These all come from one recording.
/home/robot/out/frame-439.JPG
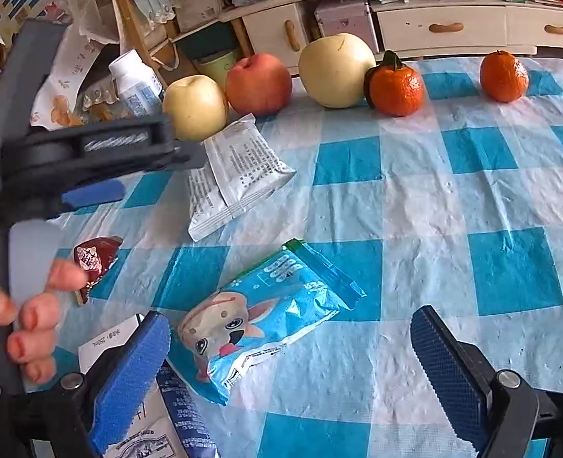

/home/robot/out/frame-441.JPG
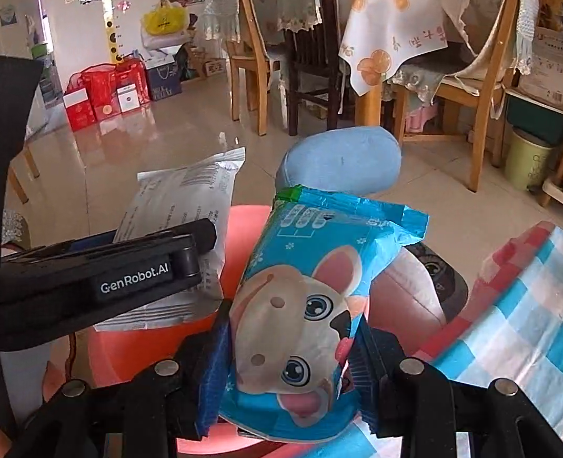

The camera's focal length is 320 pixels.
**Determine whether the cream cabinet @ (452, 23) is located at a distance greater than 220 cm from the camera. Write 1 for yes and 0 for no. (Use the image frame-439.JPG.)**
0

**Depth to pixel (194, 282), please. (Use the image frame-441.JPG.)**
Approximately 12.1 cm.

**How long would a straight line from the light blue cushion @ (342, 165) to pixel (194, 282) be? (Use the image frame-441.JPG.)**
Roughly 45.0 cm in a straight line.

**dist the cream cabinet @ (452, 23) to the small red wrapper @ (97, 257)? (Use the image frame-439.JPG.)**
137.5 cm

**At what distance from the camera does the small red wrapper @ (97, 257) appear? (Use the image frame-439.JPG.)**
Around 25.7 cm.

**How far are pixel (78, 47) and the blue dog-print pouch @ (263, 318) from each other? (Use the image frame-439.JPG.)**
Looks like 152.0 cm.

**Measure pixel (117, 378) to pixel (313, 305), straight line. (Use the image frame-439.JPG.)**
Straight line: 10.5 cm.

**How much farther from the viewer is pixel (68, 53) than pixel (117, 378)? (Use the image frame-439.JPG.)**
Approximately 95.8 cm.

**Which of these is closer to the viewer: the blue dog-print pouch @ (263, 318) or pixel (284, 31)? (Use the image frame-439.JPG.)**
The blue dog-print pouch @ (263, 318) is closest.

